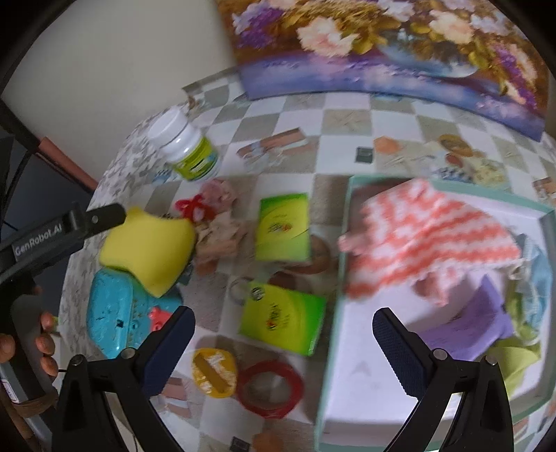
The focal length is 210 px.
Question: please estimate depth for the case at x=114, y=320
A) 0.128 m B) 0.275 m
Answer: A)

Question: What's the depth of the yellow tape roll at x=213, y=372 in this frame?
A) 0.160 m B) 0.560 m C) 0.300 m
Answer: A)

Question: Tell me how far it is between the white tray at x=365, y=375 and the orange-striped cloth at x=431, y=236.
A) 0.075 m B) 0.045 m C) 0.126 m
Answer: C)

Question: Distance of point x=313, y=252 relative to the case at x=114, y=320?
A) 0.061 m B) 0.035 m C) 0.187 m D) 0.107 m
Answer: C)

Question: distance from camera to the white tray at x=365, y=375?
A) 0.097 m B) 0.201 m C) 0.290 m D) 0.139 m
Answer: D)

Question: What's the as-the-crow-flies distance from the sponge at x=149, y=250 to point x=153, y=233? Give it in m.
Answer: 0.018 m

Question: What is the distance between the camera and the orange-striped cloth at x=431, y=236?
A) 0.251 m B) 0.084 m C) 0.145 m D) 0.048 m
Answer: C)

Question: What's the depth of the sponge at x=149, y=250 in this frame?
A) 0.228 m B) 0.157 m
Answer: B)

